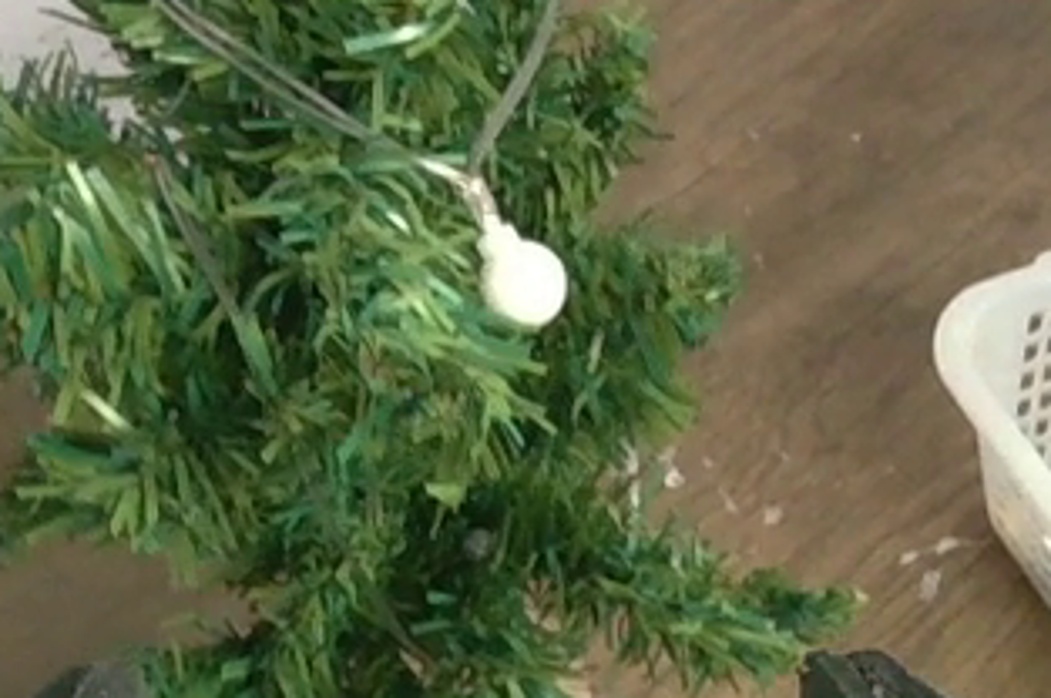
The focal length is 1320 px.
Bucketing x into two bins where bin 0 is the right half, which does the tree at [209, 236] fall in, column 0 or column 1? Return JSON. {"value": "column 1"}
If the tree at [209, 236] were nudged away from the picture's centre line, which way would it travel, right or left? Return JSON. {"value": "left"}
